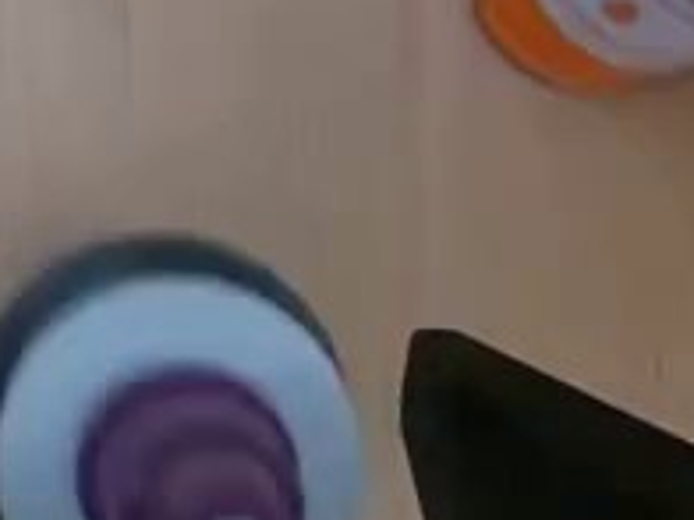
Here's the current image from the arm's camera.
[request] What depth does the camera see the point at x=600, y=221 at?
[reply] 8 inches
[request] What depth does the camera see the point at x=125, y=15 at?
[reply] 7 inches
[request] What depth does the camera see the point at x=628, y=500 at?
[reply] 3 inches
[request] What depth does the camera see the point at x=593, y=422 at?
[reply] 4 inches
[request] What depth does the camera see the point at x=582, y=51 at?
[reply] 7 inches
